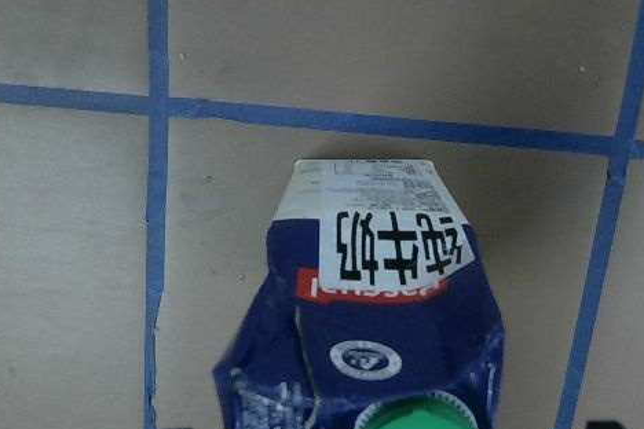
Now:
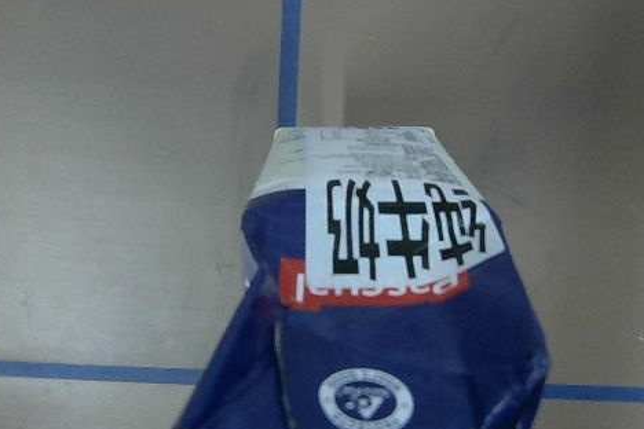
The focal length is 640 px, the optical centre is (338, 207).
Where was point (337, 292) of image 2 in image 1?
moved
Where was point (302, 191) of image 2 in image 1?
moved
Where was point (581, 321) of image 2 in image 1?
[460, 36]
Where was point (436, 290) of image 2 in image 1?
moved
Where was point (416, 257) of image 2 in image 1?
moved
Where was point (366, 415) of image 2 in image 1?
moved
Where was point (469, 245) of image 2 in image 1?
moved
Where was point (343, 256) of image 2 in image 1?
moved
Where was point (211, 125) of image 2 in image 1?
out of view
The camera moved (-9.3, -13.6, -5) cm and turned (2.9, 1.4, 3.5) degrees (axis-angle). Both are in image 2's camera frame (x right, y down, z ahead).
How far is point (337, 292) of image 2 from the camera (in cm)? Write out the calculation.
Same point in image 1: it moved, so can't triangulate
Depth ≈ 14.7 cm
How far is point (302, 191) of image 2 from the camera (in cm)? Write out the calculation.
Same point in image 1: it moved, so can't triangulate
Depth ≈ 18.0 cm
